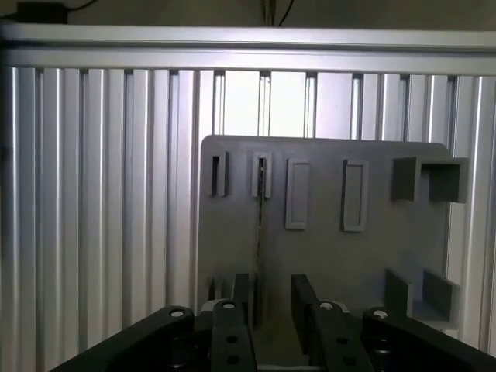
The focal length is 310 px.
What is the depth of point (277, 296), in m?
0.260
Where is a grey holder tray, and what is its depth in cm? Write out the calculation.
Location: (355, 209)
Edge pixels: (199, 248), (445, 256)
Apparent span = sqrt((445 - 199)**2 + (256 - 248)**2) = 246 px
True span ~ 20.9 cm
Distance = focal length * true span / apparent span = 310 * 20.9 / 246 = 26.3 cm
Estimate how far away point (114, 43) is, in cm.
26.5
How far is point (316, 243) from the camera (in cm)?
25.7
